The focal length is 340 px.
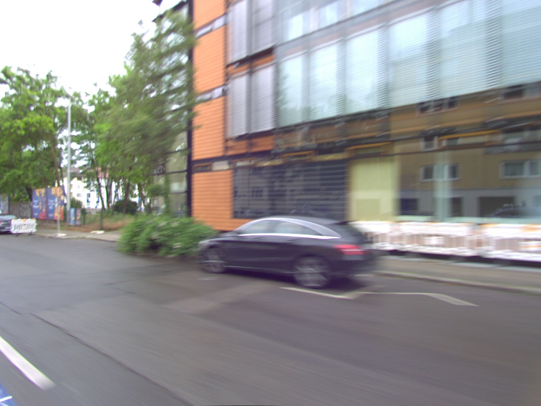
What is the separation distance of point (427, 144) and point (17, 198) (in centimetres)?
4513

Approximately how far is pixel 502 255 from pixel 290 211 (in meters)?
6.52

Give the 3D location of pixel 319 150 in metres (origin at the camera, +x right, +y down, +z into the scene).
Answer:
(1.72, -1.81, 12.18)

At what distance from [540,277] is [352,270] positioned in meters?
5.49

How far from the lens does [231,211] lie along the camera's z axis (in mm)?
14814

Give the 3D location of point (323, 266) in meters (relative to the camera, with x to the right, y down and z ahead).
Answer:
(0.99, 1.16, 6.43)

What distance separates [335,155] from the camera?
11.9 metres

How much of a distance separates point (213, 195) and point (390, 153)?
8.03m

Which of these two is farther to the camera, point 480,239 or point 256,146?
point 256,146

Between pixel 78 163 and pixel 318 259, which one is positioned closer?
pixel 318 259

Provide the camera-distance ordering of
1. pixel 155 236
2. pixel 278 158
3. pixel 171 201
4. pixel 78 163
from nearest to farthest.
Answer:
pixel 155 236
pixel 171 201
pixel 278 158
pixel 78 163

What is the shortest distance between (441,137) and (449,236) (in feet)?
8.92

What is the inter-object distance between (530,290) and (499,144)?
12.1 ft

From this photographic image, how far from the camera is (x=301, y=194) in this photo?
12628mm

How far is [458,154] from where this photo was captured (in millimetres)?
9662

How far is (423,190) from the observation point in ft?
33.9

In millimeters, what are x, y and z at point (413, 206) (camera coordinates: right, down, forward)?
(4634, 99, 11417)

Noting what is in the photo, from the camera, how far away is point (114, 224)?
25.0 meters

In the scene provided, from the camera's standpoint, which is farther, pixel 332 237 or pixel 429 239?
pixel 429 239

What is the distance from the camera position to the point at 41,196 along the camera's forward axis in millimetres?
27625

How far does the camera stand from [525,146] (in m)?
9.90

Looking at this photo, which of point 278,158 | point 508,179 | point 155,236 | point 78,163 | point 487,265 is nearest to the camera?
point 487,265

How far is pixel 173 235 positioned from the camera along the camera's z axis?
1080 centimetres
